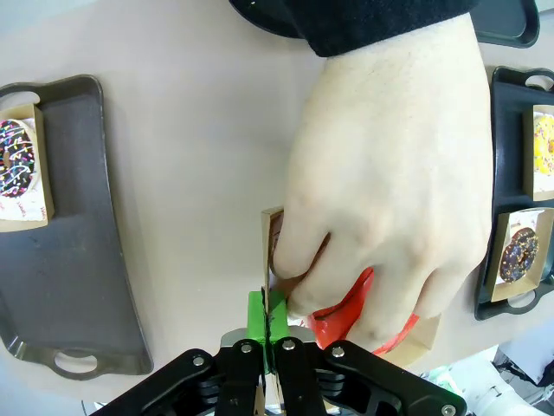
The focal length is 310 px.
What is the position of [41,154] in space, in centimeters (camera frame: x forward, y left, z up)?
(28.4, 27.1, 6.6)

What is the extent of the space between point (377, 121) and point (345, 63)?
24 millimetres

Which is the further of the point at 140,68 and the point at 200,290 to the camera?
the point at 200,290

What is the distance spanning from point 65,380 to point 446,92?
60.8 centimetres

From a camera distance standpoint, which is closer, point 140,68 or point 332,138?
point 332,138

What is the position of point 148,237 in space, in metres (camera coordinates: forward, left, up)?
(0.350, 0.152, -0.029)

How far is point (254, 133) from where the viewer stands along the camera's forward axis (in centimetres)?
33.6

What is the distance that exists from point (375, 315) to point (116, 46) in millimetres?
369

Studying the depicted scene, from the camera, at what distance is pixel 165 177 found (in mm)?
337

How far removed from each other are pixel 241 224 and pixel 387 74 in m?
0.278

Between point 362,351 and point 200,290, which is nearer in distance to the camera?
point 362,351

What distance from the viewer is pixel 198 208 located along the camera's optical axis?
34.9 centimetres

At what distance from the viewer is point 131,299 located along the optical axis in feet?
1.171

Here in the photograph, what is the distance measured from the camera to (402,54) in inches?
3.80

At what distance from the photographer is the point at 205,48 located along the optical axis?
1.011ft

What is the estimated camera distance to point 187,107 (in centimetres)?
32.1

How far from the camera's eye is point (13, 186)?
0.272m
